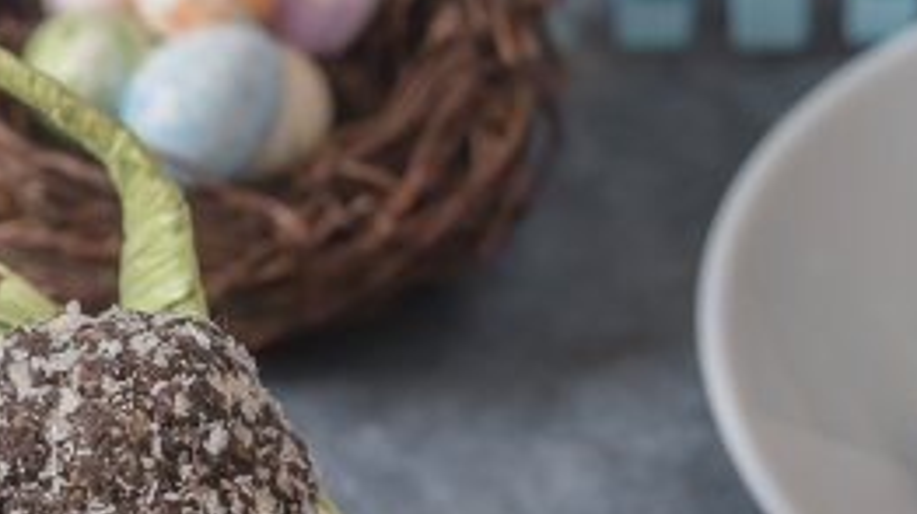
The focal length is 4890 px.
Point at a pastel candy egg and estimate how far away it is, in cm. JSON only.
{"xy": [208, 96], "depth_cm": 67.7}
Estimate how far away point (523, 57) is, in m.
0.702
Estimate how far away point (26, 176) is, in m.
0.673
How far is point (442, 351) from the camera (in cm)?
71.1
